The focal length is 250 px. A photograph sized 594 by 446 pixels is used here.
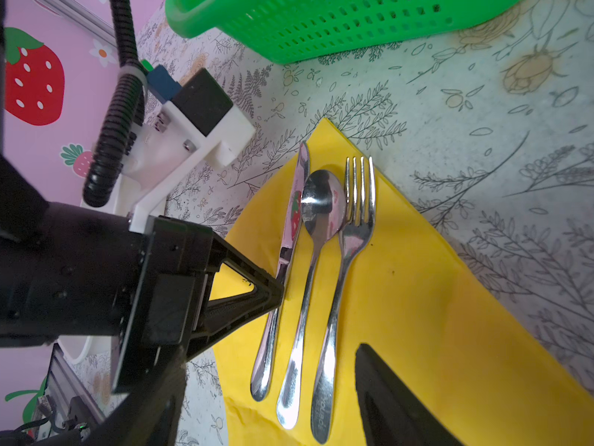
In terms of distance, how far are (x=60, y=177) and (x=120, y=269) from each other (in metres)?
0.641

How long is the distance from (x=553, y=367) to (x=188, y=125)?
0.626 feet

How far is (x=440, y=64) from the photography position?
15.9 centimetres

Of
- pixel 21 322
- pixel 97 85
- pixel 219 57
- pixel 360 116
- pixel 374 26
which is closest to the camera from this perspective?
pixel 21 322

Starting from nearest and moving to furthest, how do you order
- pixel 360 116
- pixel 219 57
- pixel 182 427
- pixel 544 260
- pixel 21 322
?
pixel 21 322 → pixel 544 260 → pixel 360 116 → pixel 182 427 → pixel 219 57

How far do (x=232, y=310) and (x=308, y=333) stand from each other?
5.4 cm

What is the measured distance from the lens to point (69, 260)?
9.2 cm

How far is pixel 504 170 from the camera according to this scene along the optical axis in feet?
0.440

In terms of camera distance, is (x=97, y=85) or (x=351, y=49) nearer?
(x=351, y=49)

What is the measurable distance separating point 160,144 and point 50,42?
2.338 feet

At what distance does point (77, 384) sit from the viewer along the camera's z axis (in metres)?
0.398

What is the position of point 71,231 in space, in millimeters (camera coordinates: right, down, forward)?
(-96, 4, 96)

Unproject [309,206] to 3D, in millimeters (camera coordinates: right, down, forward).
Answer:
(7, -11, 171)

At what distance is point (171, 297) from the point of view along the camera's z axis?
0.315ft

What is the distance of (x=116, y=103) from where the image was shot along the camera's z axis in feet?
0.332

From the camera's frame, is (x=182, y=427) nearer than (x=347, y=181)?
No

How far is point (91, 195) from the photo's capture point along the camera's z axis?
0.312 ft

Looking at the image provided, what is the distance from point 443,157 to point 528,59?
0.055 meters

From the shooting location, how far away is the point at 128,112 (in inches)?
4.01

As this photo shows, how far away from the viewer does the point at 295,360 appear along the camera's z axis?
0.175 meters

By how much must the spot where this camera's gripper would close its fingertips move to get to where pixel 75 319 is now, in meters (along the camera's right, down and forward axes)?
(-0.081, -0.011, 0.000)

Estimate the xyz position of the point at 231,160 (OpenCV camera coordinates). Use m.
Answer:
(-0.040, -0.035, 0.146)

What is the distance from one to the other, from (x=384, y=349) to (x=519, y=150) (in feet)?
0.377

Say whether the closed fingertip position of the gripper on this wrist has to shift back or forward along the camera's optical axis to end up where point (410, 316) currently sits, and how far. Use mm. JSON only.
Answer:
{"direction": "forward", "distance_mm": 46}

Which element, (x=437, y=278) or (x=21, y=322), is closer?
(x=21, y=322)

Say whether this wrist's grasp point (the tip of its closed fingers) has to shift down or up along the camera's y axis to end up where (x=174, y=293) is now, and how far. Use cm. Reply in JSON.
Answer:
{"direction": "up", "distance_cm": 2.2}

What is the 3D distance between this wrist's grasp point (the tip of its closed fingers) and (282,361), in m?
0.098
